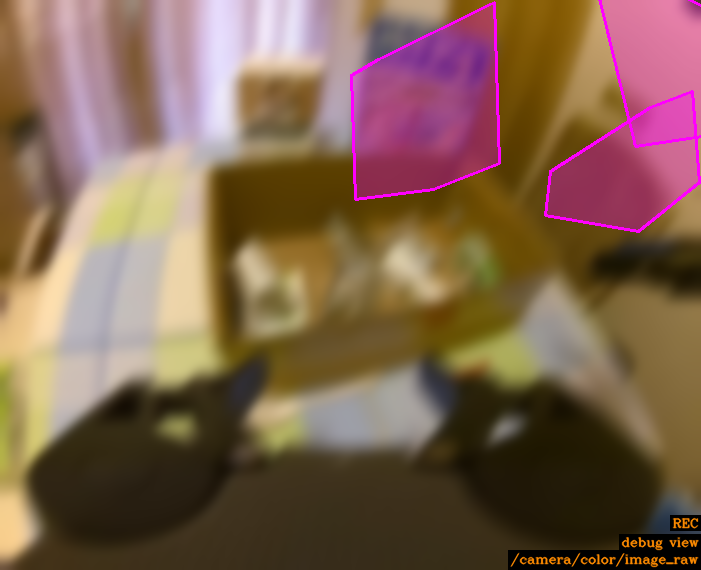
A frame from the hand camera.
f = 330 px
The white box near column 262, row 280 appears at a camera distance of 29 cm.
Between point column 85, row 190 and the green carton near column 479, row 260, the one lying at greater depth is point column 85, row 190.
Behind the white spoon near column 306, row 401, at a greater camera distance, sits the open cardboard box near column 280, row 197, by 7 cm.
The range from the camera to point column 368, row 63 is 50 cm.
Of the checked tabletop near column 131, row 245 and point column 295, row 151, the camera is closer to the checked tabletop near column 131, row 245.
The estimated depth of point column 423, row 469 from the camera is 5 cm.
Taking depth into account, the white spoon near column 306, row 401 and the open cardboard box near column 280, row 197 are 23 cm apart.
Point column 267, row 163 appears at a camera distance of 34 cm.
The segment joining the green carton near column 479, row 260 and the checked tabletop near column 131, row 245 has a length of 47 cm.
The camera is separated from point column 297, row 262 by 41 cm.
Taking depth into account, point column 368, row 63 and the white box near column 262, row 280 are 46 cm apart.
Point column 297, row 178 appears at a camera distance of 36 cm.
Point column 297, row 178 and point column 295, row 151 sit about 19 cm from each other.
